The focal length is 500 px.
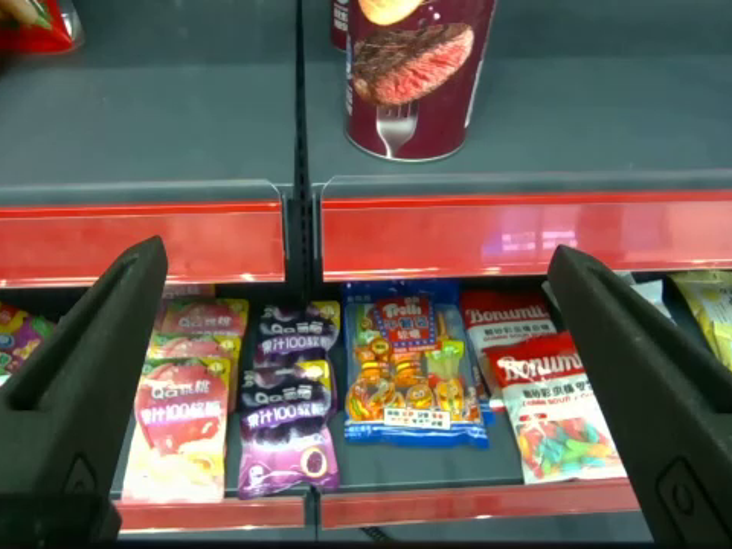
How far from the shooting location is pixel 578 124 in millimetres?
284

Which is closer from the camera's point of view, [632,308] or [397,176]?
[632,308]

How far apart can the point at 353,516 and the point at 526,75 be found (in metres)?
0.45

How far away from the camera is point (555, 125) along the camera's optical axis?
0.28 meters

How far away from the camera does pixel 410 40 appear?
0.21 m

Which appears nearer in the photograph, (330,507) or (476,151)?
(476,151)

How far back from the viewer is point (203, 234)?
22.4 cm

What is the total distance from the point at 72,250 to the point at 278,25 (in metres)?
0.23

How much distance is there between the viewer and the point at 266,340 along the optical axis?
62.6 centimetres

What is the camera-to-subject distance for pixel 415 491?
0.53 m

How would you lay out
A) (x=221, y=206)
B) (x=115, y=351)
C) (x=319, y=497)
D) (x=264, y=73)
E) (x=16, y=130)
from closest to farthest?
1. (x=115, y=351)
2. (x=221, y=206)
3. (x=16, y=130)
4. (x=264, y=73)
5. (x=319, y=497)

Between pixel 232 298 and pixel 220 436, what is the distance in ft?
0.67

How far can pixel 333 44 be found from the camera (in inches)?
13.53

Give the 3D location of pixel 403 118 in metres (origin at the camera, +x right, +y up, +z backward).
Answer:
(0.017, 0.072, -0.232)

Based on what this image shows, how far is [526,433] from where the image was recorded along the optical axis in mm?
571

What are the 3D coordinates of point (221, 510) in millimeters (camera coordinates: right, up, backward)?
(-151, -248, -505)

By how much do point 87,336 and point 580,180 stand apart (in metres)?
0.22

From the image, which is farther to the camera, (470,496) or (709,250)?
(470,496)

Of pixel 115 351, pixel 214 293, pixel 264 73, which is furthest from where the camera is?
pixel 214 293

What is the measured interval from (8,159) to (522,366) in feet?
1.79

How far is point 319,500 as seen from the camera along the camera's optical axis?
0.52 metres

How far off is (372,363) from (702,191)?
404 millimetres

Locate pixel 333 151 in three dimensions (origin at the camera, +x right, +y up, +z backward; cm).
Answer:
(-1.7, 6.2, -25.1)
